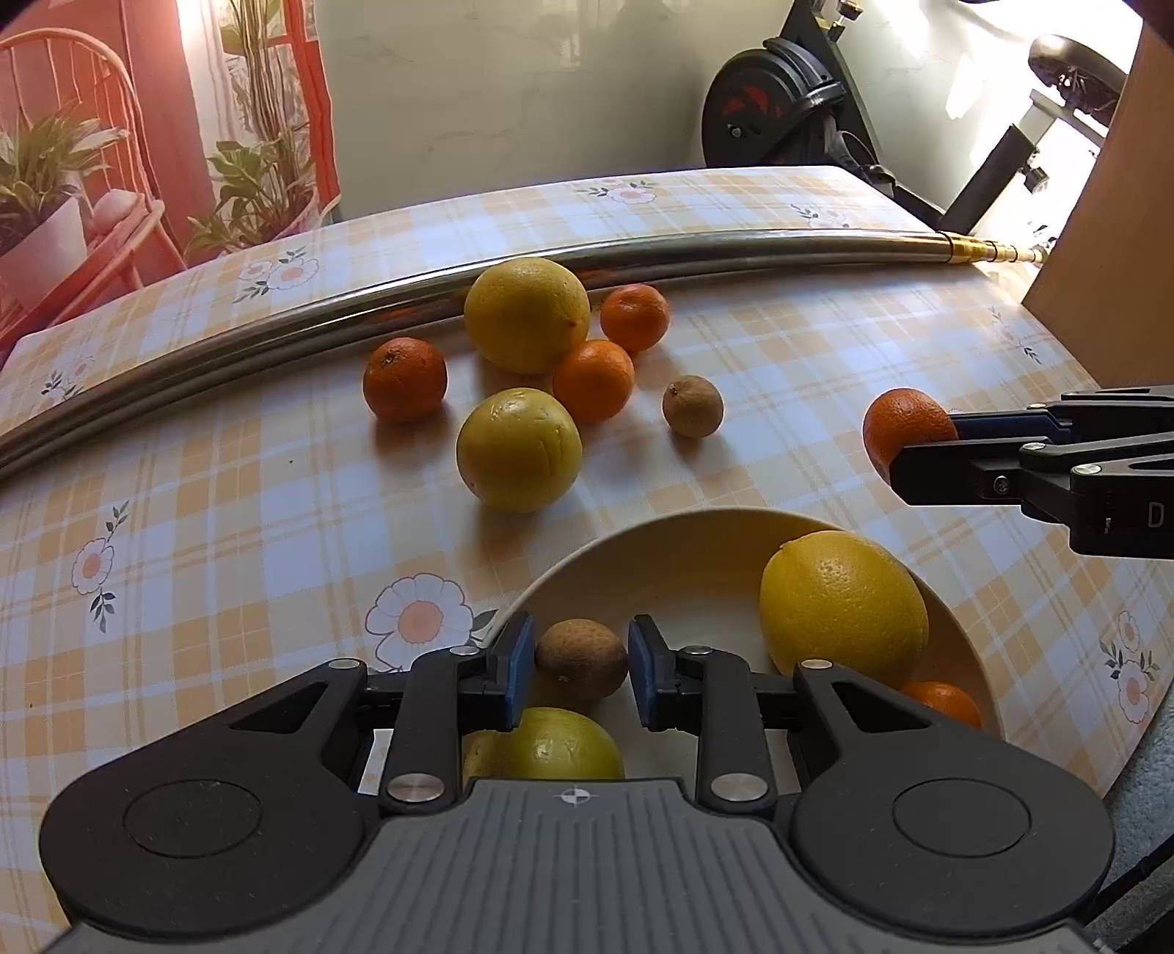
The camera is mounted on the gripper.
the yellow fruit at pixel (518, 450) est. width	5 centimetres.
range to the yellow-green fruit at pixel (547, 753)	12 centimetres.
the large yellow citrus at pixel (527, 314) aperture needed	6 centimetres.
farther object (the long steel pole | the brown kiwi)	The long steel pole.
width of the brown kiwi	2 centimetres.
